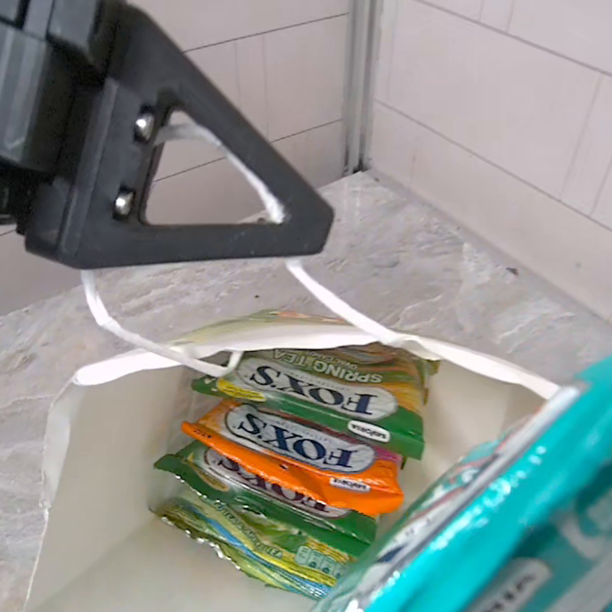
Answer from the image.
Rotate the picture so its left edge becomes the top. Is the orange packet at [331, 466] now above or below the green packet at [207, 470]? Below
To close the gap between the orange packet at [331, 466] and the green packet at [207, 470] by moving only the green packet at [207, 470], which way should the arm slide it in the image, right or left? Right
